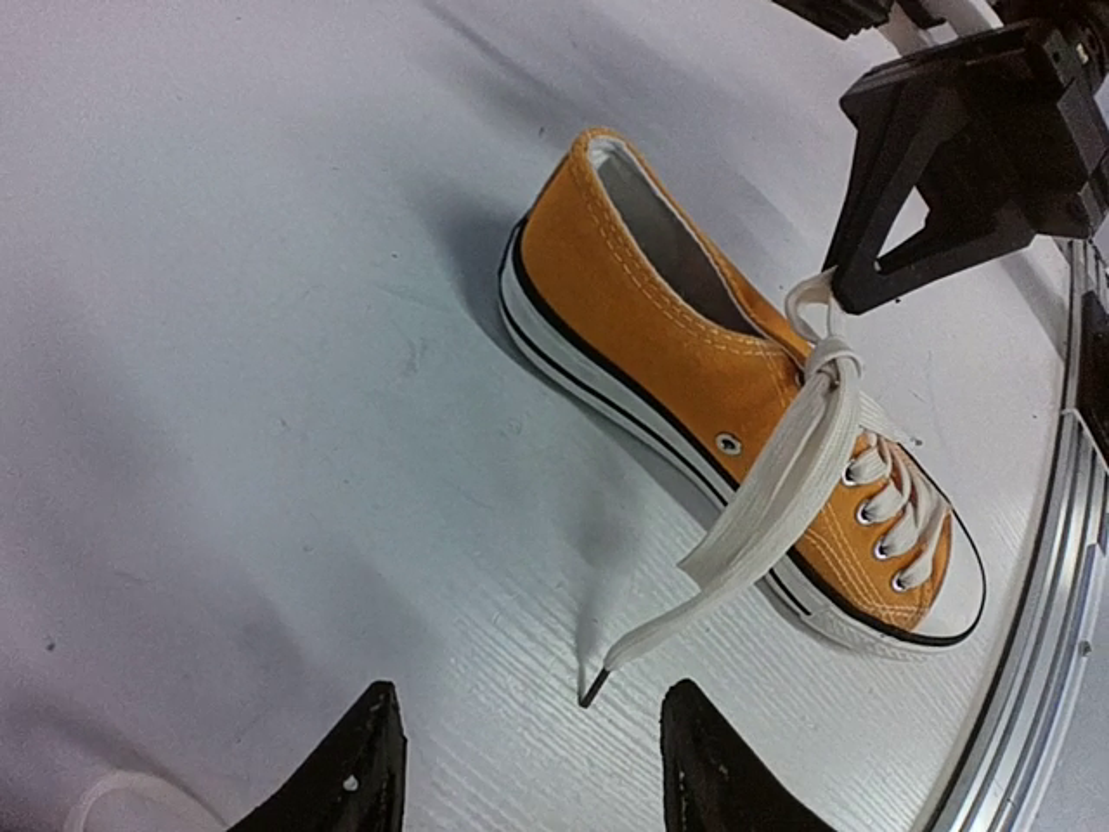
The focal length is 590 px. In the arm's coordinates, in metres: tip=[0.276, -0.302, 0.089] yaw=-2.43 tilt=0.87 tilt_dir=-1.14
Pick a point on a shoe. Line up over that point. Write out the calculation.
Shoe: pixel (626, 304)
Spot straight below the gripper: (456, 672)
Gap right in the image ≈ 0.036 m
Gap up in the image ≈ 0.103 m
Image right, in the arm's axes = (cos(yaw), sin(yaw)) = (cos(-2.43), sin(-2.43)) = (-0.757, -0.653)
Image up, in the arm's axes = (-sin(yaw), cos(yaw)) = (0.653, -0.757)
Move = gap right · image right + gap up · image up = 0.036 · (-0.757, -0.653) + 0.103 · (0.653, -0.757) = (0.040, -0.101) m
New position = tip + move = (0.276, -0.302) + (0.040, -0.101) = (0.316, -0.403) m
Length of the move = √(0.040² + (-0.101)²) = 0.109 m
Lined up to begin with (within 0.02 m)? 0.109 ≥ 0.02, so no
